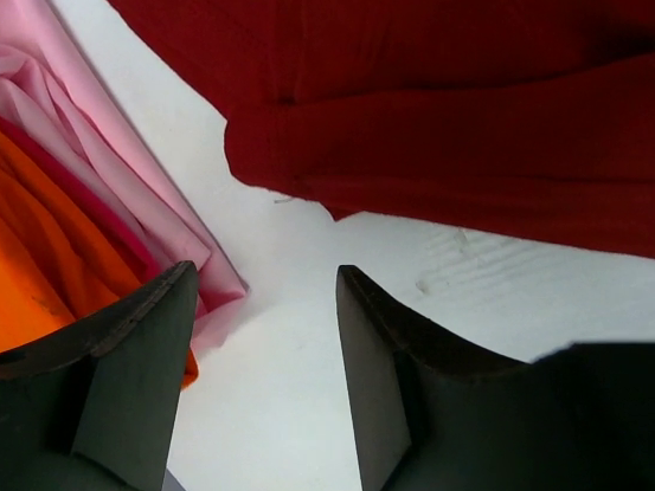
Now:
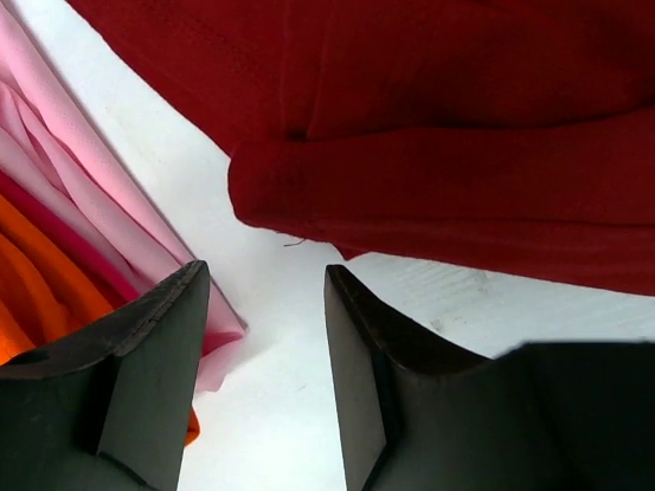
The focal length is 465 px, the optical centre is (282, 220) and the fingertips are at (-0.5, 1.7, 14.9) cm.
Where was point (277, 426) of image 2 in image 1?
[276, 384]
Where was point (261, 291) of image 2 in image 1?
[260, 253]
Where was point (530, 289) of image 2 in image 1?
[508, 249]
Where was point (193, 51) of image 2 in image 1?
[199, 25]
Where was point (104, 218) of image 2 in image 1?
[119, 181]
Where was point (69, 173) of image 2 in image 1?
[89, 140]
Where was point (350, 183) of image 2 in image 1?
[331, 140]
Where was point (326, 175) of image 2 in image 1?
[310, 132]
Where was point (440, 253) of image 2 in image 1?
[420, 212]
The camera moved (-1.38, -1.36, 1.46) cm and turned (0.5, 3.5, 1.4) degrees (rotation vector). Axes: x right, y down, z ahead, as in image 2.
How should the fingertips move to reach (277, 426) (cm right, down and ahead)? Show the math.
In image 1: (276, 384)
Lens distortion: small
With the camera's turn undone = (276, 384) rotated by (-0.5, -3.5, -1.4) degrees = (252, 389)
Disparity in y = 389 − 426 = -37 px
Pixels from centre = 389 − 220 = 169 px
Depth = (focal length × move down − pixels from centre × move ahead) / disparity = (465 × (-1.36) − 169 × 1.46) / (-37) = (-632.4 − 246.74) / (-37) = -879.14 / (-37) = 23.8 cm
Right of the camera = (x − centre x) × depth / focal length = (277 − 282) × 23.8 / 465 = -0.3 cm
Down from the camera = (y − centre y) × depth / focal length = (426 − 220) × 23.8 / 465 = 10.5 cm
Offset = (right, down, depth) − fingertips = (-0.3, 10.5, 23.8) − (-0.5, 1.7, 14.9) = (0.2, 8.8, 8.9) cm
If I closed now, would that point be between the fingertips? no
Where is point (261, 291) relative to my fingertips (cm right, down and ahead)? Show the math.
In image 1: (260, 253)
Lens distortion: small
With the camera's turn undone = (260, 253) rotated by (-0.5, -3.5, -1.4) degrees = (232, 258)
Disparity in y = 258 − 291 = -33 px
Pixels from centre = 258 − 220 = 38 px
Depth = (focal length × move down − pixels from centre × move ahead) / disparity = (465 × (-1.36) − 38 × 1.46) / (-33) = (-632.4 − 55.48) / (-33) = -687.88 / (-33) = 20.8 cm
Right of the camera = (x − centre x) × depth / focal length = (261 − 282) × 20.8 / 465 = -0.9 cm
Down from the camera = (y − centre y) × depth / focal length = (291 − 220) × 20.8 / 465 = 3.2 cm
Offset = (right, down, depth) − fingertips = (-0.9, 3.2, 20.8) − (-0.5, 1.7, 14.9) = (-0.4, 1.5, 5.9) cm
If I closed now, would that point be between the fingertips? no
